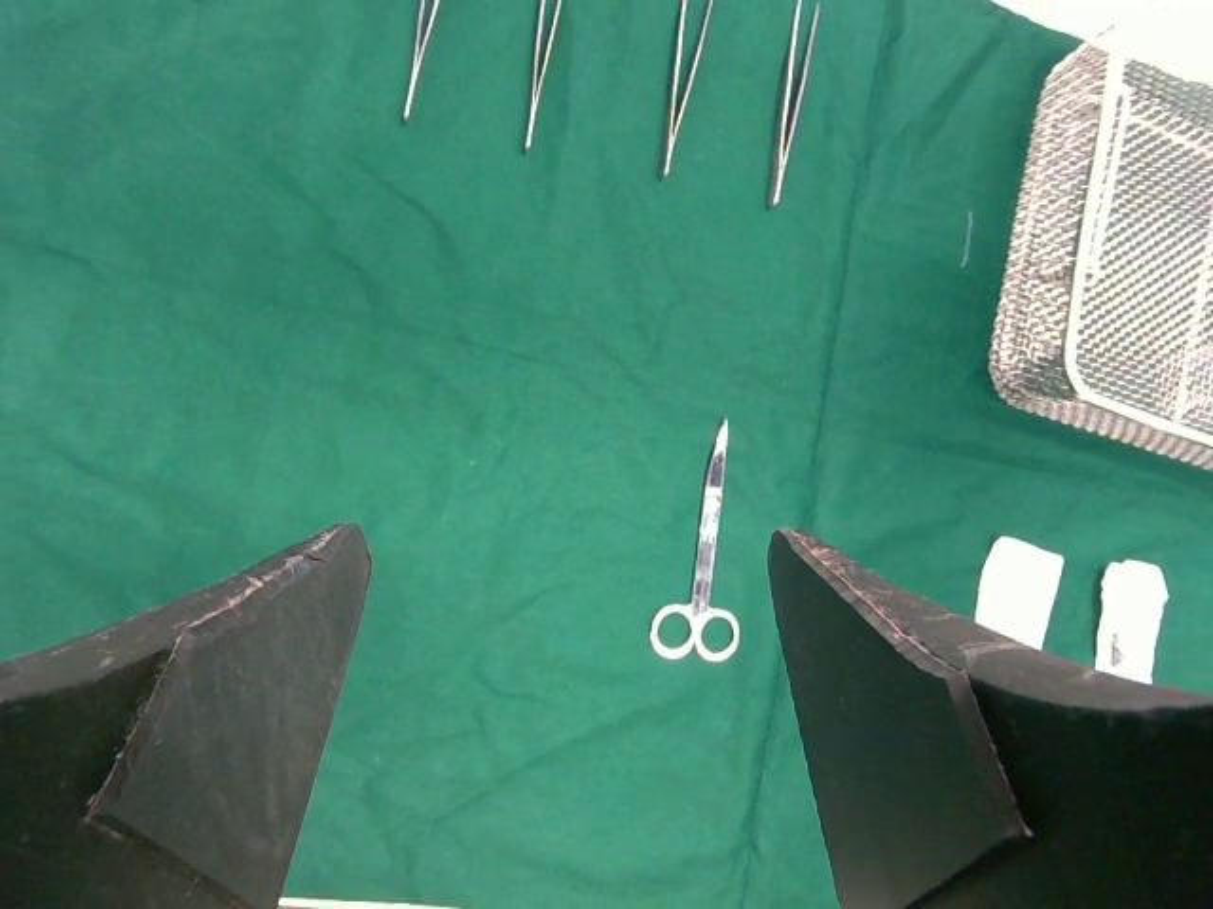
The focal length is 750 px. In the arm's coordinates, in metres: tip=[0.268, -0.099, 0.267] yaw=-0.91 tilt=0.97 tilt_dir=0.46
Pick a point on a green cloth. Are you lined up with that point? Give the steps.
Green cloth: at (296, 313)
Going straight down, the gripper lands at: (452, 520)
Offset right in the image ≈ -0.079 m
Offset up in the image ≈ 0.105 m
Image right, in the arm's axes = (cos(yaw), sin(yaw)) = (cos(-0.91), sin(-0.91)) = (0.614, -0.790)
Image up, in the arm's axes = (-sin(yaw), cos(yaw)) = (0.790, 0.614)
Move = offset right × image right + offset up × image up = -0.079 × (0.614, -0.790) + 0.105 × (0.790, 0.614) = (0.034, 0.127) m
New position = tip + move = (0.268, -0.099) + (0.034, 0.127) = (0.302, 0.028) m
Length of the move = √(0.034² + 0.127²) = 0.131 m
Lined up (within 0.02 m)? 0.131 ≥ 0.02, so no
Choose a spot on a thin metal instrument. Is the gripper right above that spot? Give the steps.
Thin metal instrument: at (679, 95)
Going straight down, the gripper lands at: (452, 520)
Offset right in the image ≈ 0.124 m
Offset up in the image ≈ 0.243 m
Image right, in the arm's axes = (cos(yaw), sin(yaw)) = (cos(-0.91), sin(-0.91)) = (0.614, -0.790)
Image up, in the arm's axes = (-sin(yaw), cos(yaw)) = (0.790, 0.614)
Move = offset right × image right + offset up × image up = 0.124 × (0.614, -0.790) + 0.243 × (0.790, 0.614) = (0.268, 0.051) m
New position = tip + move = (0.268, -0.099) + (0.268, 0.051) = (0.536, -0.048) m
Length of the move = √(0.268² + 0.051²) = 0.273 m
Lined up (within 0.02 m)? 0.273 ≥ 0.02, so no
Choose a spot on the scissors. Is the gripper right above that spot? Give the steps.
Scissors: at (702, 614)
Going straight down, the gripper lands at: (452, 520)
Offset right in the image ≈ 0.141 m
Offset up in the image ≈ -0.055 m
Image right, in the arm's axes = (cos(yaw), sin(yaw)) = (cos(-0.91), sin(-0.91)) = (0.614, -0.790)
Image up, in the arm's axes = (-sin(yaw), cos(yaw)) = (0.790, 0.614)
Move = offset right × image right + offset up × image up = 0.141 × (0.614, -0.790) + (-0.055) × (0.790, 0.614) = (0.043, -0.145) m
New position = tip + move = (0.268, -0.099) + (0.043, -0.145) = (0.311, -0.244) m
Length of the move = √(0.043² + (-0.145)²) = 0.151 m
Lined up (within 0.02 m)? 0.151 ≥ 0.02, so no
